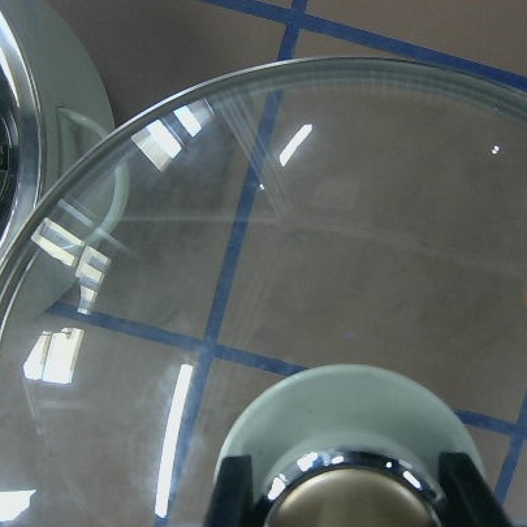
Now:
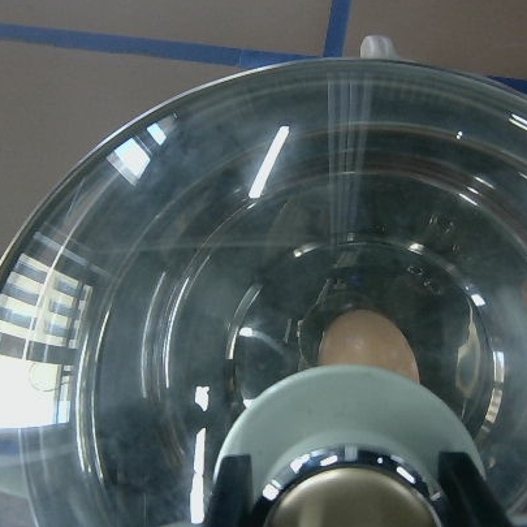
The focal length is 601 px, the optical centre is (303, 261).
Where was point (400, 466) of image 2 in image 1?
moved
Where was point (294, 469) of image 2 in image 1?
moved
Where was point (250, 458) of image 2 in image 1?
moved
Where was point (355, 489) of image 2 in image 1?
moved
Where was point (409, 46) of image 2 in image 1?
out of view
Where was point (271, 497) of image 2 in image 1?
moved
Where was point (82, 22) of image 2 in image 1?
out of view
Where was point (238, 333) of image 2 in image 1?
out of view
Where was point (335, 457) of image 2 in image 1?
moved
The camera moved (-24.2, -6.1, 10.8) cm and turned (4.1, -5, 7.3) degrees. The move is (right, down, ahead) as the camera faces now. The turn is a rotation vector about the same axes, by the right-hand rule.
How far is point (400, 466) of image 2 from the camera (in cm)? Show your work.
In image 1: it moved, so can't triangulate
Depth ≈ 13.8 cm
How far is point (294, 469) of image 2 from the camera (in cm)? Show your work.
In image 1: it moved, so can't triangulate
Depth ≈ 14.0 cm
